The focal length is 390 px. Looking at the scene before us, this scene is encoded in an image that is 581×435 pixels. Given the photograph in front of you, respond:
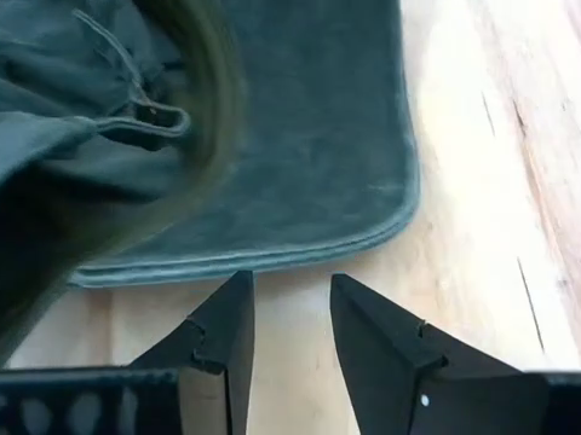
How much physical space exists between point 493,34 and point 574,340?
0.138m

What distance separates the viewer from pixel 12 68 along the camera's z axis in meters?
0.145

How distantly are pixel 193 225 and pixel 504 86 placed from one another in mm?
152

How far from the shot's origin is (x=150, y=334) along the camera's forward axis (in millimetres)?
152

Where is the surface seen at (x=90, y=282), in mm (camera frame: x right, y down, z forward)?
(-66, 21, 123)

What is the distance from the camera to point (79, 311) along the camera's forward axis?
153 mm

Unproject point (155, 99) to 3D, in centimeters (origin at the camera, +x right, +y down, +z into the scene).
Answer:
(-5.9, -5.2, 16.8)

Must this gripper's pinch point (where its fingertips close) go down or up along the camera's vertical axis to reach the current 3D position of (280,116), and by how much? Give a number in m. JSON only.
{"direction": "up", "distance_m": 0.064}

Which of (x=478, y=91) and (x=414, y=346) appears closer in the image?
(x=414, y=346)

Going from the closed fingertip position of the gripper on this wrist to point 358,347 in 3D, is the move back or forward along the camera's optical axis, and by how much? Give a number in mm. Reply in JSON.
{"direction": "back", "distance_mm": 25}

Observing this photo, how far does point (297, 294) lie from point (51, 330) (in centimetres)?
10.1

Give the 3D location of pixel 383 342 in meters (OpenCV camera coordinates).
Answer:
(0.017, 0.023, 0.073)

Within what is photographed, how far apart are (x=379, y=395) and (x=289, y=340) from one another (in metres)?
0.082

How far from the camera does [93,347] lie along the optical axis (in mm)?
151

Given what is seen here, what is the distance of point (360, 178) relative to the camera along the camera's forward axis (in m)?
0.161

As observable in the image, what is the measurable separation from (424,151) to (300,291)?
0.267ft

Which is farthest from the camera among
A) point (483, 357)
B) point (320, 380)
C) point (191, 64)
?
point (191, 64)

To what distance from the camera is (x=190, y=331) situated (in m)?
0.069

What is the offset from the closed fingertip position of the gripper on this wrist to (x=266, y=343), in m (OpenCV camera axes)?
(-0.011, 0.030, 0.044)

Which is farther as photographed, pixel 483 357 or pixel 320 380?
pixel 320 380

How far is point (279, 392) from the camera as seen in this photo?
0.488 ft

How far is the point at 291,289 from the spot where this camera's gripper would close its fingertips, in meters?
0.051

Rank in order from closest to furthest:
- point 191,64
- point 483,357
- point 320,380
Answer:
1. point 483,357
2. point 320,380
3. point 191,64

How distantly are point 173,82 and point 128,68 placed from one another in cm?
2.0

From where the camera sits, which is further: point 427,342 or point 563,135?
point 563,135

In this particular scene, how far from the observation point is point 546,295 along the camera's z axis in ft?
0.516

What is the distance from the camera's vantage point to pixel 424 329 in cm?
7.4
